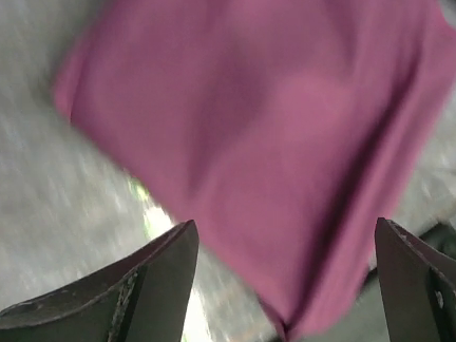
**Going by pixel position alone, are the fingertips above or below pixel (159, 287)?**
Above.

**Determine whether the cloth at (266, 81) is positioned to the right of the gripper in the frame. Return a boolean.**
False

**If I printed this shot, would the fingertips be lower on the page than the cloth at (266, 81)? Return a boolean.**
True.

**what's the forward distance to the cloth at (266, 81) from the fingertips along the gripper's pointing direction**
12.5 cm.

